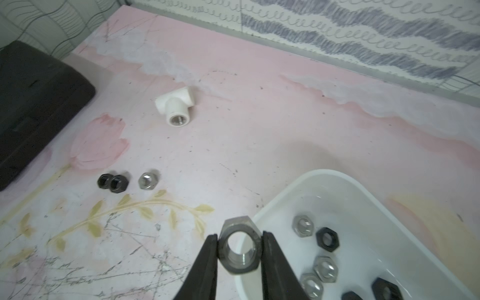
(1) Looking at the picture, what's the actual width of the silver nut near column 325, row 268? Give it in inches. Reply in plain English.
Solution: Edge to edge, the silver nut near column 325, row 268 spans 1.1 in.
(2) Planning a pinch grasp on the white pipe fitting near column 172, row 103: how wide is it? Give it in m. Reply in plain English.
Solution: The width of the white pipe fitting near column 172, row 103 is 0.062 m.
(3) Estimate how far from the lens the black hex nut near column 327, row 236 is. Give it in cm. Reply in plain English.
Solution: The black hex nut near column 327, row 236 is at a depth of 22.0 cm.
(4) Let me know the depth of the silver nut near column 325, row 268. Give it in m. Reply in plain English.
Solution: The range from the camera to the silver nut near column 325, row 268 is 0.208 m.
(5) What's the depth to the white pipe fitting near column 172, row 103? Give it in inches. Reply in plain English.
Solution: In camera coordinates, the white pipe fitting near column 172, row 103 has a depth of 11.7 in.
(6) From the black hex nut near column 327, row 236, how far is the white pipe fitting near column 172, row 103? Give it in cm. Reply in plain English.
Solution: A straight line from the black hex nut near column 327, row 236 to the white pipe fitting near column 172, row 103 would be 30.5 cm long.
